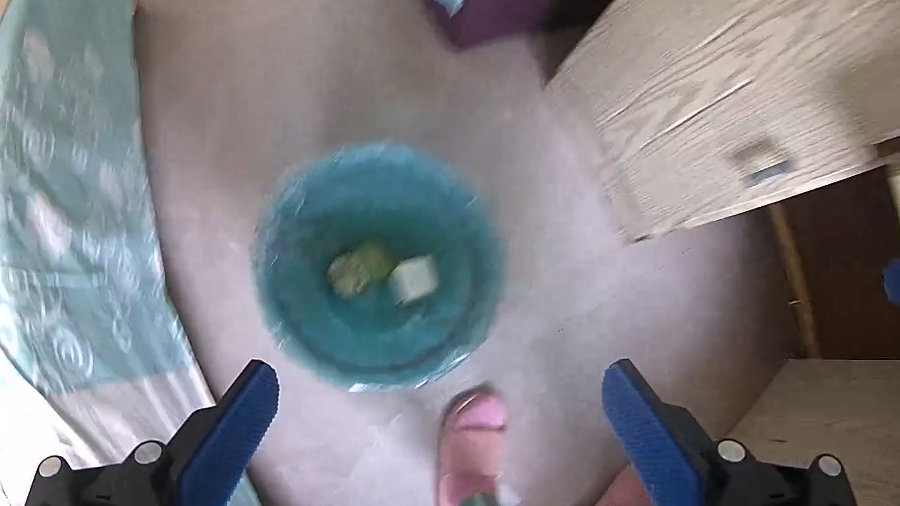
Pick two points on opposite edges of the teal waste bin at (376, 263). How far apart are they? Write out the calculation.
Physical size ≈ 23.9 cm
Edge pixels: (327, 157), (429, 381)
Size in the image = √((429 − 327)² + (381 − 157)²) = 246 px
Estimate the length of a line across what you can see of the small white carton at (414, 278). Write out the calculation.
Physical size ≈ 5.7 cm
Edge pixels: (408, 259), (422, 299)
Size in the image = √((422 − 408)² + (299 − 259)²) = 42 px
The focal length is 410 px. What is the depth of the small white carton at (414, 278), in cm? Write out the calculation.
Depth = focal length × physical size ÷ size in the image = 410 × 5.7 ÷ 42 = 55.6 cm
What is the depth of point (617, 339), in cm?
70.3
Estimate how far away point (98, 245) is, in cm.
32.9
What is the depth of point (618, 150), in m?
0.618
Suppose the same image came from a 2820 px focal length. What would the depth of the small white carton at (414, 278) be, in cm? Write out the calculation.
Depth = focal length × physical size ÷ size in the image = 2820 × 5.7 ÷ 42 = 382.7 cm
